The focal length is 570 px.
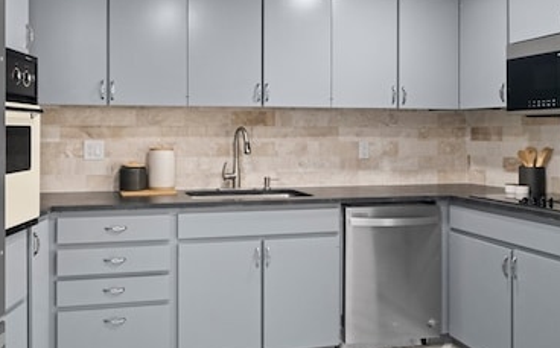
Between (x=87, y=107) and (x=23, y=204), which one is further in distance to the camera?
(x=87, y=107)

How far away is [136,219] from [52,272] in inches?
19.5

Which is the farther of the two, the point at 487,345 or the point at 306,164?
the point at 306,164

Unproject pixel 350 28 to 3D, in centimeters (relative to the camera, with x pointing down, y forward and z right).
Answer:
(-92, 360, 44)

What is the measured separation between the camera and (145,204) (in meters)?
2.90

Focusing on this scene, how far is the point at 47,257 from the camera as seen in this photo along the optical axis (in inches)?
106

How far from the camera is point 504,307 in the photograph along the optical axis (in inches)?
123

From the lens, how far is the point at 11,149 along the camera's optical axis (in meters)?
2.13

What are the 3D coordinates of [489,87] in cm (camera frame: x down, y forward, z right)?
(-53, 358, 125)

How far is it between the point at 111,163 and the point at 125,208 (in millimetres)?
688

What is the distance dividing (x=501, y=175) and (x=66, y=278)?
288 cm

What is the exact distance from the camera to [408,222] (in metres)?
3.42

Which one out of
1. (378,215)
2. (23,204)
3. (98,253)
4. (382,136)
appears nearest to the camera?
(23,204)

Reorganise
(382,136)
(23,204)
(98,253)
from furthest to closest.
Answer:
(382,136), (98,253), (23,204)

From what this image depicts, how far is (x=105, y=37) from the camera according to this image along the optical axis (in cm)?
306

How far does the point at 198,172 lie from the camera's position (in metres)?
3.64

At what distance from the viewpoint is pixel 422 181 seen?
4.23 meters

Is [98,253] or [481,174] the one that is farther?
[481,174]

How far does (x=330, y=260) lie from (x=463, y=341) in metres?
0.91

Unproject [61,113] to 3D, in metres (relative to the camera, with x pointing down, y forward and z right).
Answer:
(-0.37, 3.32, -1.34)

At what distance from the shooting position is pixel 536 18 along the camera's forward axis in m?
3.21

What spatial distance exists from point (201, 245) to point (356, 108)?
58.4 inches

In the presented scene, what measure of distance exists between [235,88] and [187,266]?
42.7 inches
